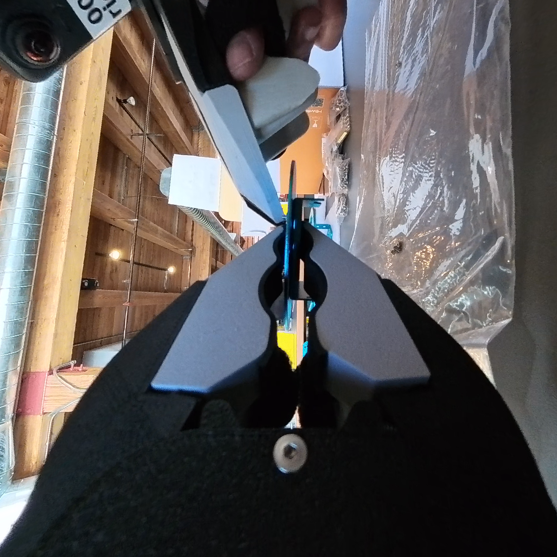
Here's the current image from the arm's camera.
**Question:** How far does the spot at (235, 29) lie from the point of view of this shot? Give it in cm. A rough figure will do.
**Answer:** 12 centimeters.

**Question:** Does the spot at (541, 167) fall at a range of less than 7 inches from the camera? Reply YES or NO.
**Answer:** YES.

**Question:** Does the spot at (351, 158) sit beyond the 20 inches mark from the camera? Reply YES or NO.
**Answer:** NO.

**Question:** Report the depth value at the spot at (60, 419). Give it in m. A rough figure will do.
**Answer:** 2.84 meters.

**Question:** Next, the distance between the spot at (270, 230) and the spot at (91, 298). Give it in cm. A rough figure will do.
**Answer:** 366 centimeters.

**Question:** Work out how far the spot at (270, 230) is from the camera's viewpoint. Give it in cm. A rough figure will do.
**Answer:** 84 centimeters.

